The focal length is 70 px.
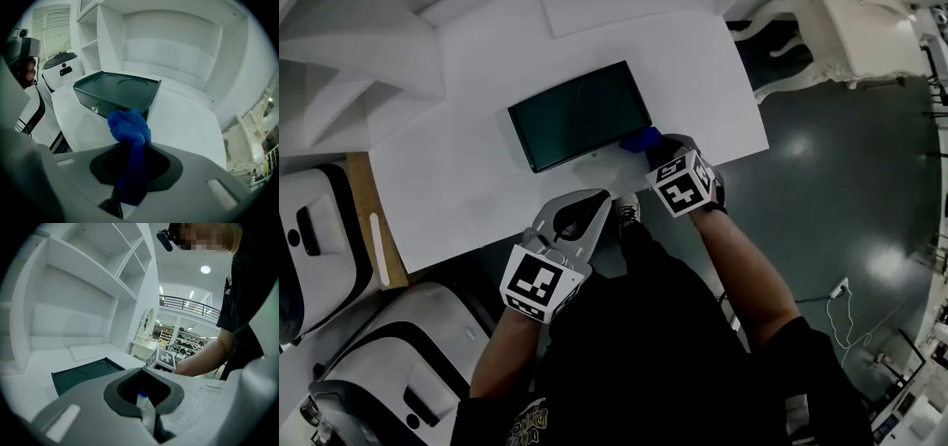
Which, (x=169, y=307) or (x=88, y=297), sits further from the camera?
(x=169, y=307)

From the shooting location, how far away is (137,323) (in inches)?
49.21

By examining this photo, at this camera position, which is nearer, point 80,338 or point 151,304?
point 80,338

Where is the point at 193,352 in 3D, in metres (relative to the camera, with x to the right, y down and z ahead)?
(3.250, 1.048, 3.386)

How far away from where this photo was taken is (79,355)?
0.319 meters

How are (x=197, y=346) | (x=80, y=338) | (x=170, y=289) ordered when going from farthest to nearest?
(x=170, y=289)
(x=197, y=346)
(x=80, y=338)

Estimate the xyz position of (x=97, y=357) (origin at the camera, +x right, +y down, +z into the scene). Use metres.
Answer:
(-0.291, 0.149, 0.395)

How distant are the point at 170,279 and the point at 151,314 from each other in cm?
395.8

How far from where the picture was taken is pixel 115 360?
0.436 m

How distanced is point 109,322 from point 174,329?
387.0cm

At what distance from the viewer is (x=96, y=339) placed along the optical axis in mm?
563

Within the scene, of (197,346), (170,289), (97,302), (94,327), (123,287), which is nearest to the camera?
(123,287)

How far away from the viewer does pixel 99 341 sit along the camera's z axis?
59.2 centimetres

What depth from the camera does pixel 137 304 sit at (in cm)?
59.9

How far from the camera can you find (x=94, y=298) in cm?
44.7

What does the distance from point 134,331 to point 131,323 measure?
1.977ft

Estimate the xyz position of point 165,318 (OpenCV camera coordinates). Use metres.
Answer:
(1.730, -1.153, 4.316)

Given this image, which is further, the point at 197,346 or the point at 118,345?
the point at 197,346

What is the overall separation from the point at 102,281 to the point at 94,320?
34.0 cm

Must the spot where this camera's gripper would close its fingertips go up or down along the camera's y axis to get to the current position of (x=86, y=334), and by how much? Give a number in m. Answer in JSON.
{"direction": "up", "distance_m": 0.058}

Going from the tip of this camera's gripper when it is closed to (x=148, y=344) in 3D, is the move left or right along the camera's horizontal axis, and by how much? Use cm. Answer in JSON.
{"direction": "right", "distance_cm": 17.1}

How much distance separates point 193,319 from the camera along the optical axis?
126.15 inches

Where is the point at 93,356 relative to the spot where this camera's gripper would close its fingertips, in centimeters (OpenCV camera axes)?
(-32.3, 8.7, 26.8)

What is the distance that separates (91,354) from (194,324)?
4973 millimetres

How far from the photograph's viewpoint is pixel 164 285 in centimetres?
396.1

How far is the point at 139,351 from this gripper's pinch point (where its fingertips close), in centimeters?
110.1

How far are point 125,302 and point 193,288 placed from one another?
17.743ft
